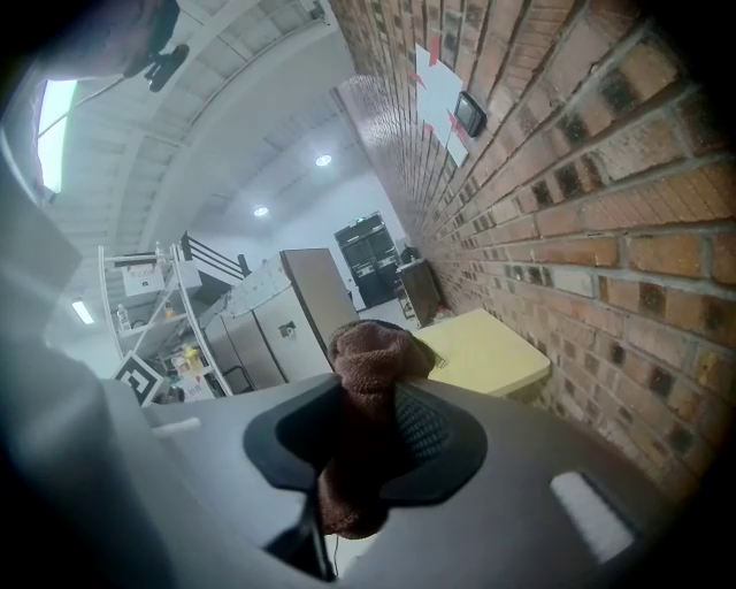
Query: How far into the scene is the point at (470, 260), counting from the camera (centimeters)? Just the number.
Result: 80.8
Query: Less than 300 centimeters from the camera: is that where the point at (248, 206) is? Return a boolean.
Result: False
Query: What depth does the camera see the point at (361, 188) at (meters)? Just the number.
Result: 5.334
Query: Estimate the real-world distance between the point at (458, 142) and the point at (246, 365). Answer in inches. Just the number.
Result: 142.2
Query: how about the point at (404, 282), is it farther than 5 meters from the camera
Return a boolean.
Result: False
